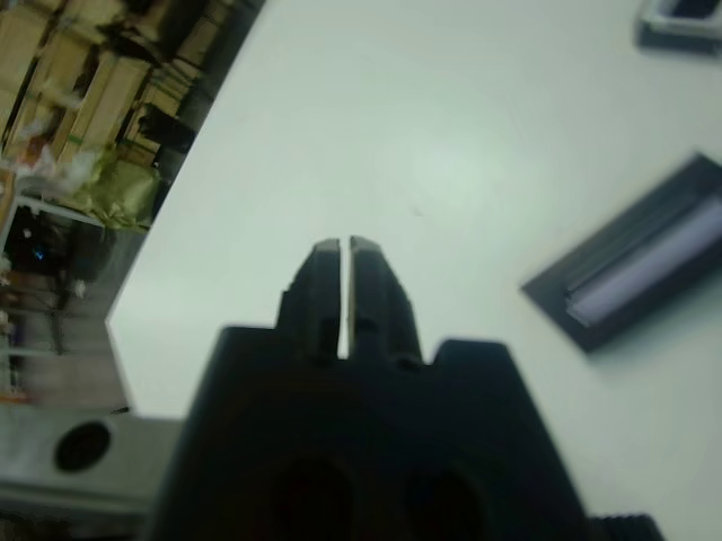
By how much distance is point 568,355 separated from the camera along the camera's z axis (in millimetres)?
201

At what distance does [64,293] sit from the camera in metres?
2.859

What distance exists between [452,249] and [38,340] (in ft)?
13.270

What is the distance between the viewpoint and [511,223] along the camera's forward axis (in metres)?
0.233

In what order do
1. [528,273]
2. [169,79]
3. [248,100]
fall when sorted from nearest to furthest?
[528,273] < [248,100] < [169,79]

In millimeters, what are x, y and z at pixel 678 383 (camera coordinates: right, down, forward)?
(176, 58, 169)

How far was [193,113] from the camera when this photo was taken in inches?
81.30

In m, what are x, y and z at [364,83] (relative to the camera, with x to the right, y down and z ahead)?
(0.025, -0.194, 0.343)

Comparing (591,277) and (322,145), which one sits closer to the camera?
(591,277)

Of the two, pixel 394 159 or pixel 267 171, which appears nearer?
pixel 394 159

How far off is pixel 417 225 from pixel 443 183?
0.039m

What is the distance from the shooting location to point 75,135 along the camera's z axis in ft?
5.938

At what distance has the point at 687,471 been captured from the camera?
161 mm

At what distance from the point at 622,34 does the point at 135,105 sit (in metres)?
2.336

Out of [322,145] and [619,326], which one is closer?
[619,326]

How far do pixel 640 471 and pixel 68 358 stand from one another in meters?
3.409

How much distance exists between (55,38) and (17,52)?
206mm

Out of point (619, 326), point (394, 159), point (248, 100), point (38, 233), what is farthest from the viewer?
point (38, 233)

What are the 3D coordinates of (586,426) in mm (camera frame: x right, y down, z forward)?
(141, 89, 190)

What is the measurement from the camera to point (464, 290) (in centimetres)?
24.5

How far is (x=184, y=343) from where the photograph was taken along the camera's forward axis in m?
0.459

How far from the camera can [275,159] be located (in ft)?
1.330

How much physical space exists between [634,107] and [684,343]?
141mm
